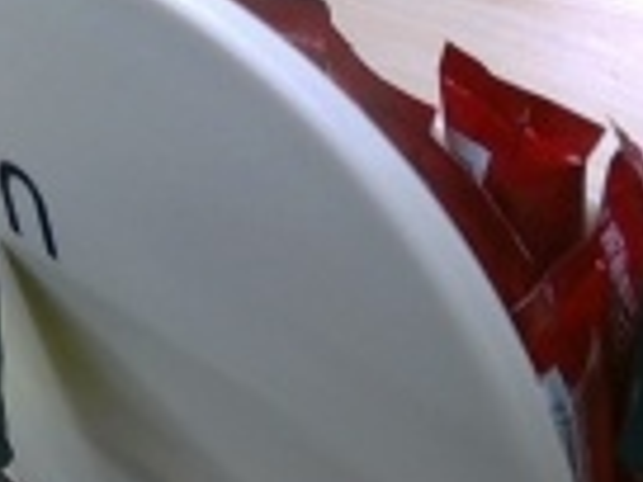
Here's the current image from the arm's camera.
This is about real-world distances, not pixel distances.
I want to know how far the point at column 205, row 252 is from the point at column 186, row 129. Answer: about 0.3 in
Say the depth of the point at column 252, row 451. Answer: about 2.9 in
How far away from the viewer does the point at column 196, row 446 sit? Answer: about 3.1 in
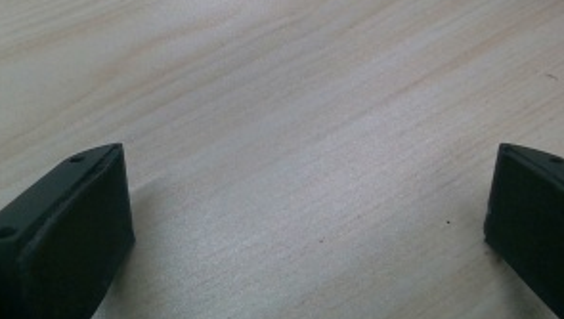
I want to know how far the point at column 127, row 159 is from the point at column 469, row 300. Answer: about 3.7 in
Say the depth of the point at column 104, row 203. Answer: about 3.1 in
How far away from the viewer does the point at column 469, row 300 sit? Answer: about 4.0 in
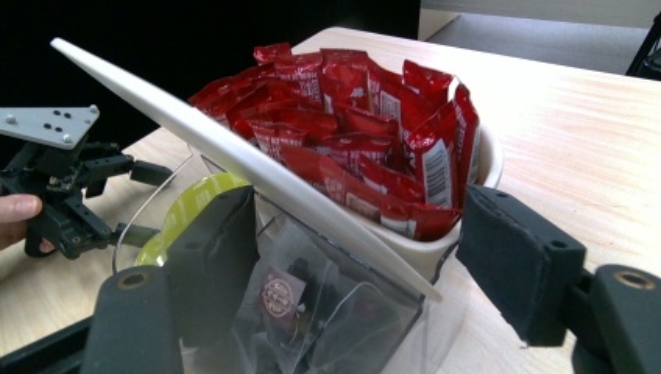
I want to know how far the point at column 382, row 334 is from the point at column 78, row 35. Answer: about 31.9 in
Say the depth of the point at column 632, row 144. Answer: about 11.7 in
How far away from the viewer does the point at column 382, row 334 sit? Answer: about 5.0 in
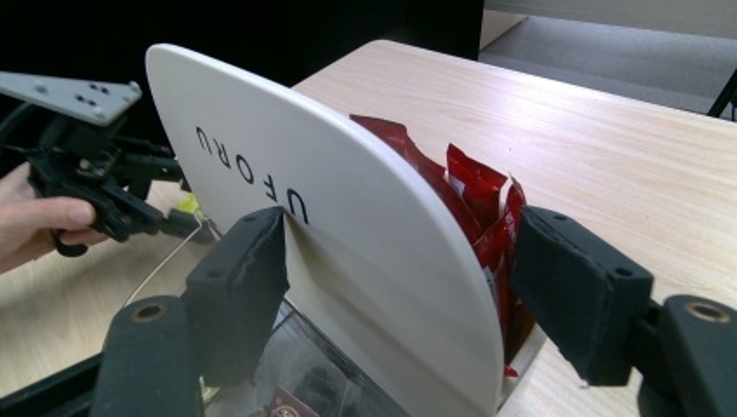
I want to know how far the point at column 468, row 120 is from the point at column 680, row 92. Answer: about 55.1 in
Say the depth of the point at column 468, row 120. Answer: about 16.4 in
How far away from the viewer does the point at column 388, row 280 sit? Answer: about 2.8 in
